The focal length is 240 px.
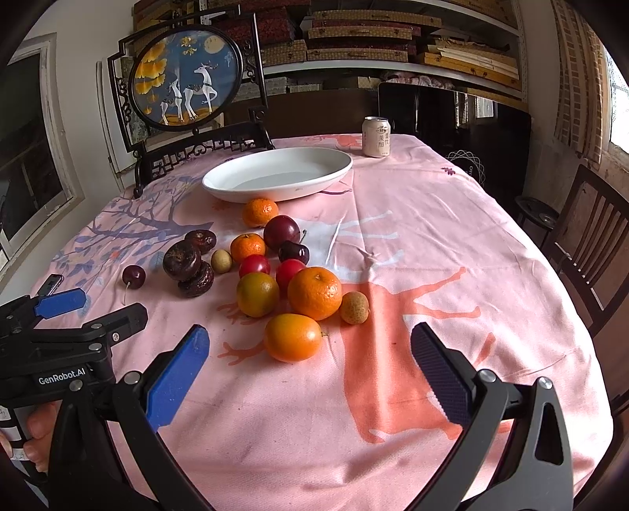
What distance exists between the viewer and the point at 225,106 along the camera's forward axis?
0.52 meters

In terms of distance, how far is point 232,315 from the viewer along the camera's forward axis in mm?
202

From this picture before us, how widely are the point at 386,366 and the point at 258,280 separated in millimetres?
117

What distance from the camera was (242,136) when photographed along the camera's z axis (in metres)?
0.58

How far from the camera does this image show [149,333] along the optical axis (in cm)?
18.5

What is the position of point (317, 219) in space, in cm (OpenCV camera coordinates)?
(0.7, -4.8, 31.2)

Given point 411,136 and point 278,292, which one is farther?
point 411,136

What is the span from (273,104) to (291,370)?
131.4cm

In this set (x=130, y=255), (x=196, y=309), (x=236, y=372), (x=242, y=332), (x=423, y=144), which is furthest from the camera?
(x=423, y=144)

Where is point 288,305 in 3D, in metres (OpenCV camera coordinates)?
(-0.020, 0.042, 0.205)

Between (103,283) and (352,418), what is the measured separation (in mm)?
338

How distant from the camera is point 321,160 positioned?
44.7 cm

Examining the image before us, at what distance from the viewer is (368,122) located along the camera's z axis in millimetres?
462

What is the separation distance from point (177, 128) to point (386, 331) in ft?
2.12

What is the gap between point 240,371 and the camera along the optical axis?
6.28 inches

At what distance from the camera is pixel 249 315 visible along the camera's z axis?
188 millimetres

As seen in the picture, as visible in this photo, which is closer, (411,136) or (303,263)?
(303,263)

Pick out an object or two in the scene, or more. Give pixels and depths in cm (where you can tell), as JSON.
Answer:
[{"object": "drink can", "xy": [376, 136], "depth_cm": 46.8}, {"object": "cherry", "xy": [294, 251], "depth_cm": 22.9}, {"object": "orange citrus fruit", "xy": [293, 337], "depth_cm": 15.0}, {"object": "dark plum", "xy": [280, 232], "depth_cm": 24.7}, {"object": "white oval plate", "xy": [334, 172]}]
